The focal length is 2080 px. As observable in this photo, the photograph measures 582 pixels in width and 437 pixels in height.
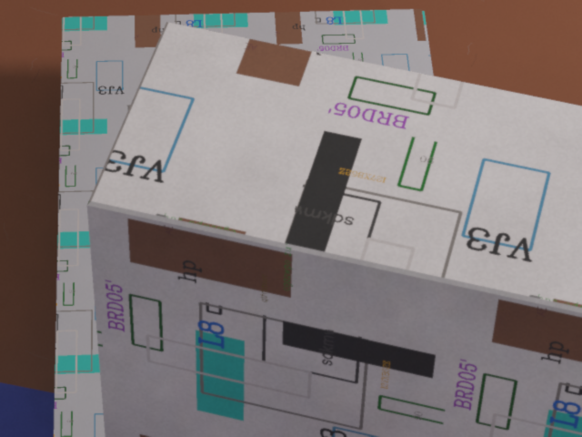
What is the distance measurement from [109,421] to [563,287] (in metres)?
0.135

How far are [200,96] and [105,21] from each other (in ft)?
0.997

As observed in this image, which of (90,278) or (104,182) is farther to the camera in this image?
(90,278)

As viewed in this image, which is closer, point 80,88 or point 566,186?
point 566,186

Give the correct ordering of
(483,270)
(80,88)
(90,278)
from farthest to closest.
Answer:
(80,88)
(90,278)
(483,270)

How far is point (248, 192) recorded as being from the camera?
46.7 centimetres

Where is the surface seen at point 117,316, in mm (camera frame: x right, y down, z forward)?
(-41, 23, 493)

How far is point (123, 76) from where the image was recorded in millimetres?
764

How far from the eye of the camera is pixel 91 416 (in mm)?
665

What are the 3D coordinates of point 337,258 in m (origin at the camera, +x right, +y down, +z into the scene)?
(0.010, 0.009, 0.456)

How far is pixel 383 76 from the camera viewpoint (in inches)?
19.37

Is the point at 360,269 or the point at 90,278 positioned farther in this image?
the point at 90,278

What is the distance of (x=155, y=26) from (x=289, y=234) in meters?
0.334

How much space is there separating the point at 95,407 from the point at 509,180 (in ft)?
0.776

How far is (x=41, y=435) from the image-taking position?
696 millimetres

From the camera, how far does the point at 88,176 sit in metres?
0.732

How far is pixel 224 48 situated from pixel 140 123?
0.031 m

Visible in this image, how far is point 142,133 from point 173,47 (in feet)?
0.094

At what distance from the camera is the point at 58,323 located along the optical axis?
689 mm

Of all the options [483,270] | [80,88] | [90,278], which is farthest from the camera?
[80,88]

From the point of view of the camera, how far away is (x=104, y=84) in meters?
0.761

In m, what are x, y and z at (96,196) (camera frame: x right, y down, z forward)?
(-0.044, -0.005, 0.466)

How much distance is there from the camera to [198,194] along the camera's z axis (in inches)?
18.37
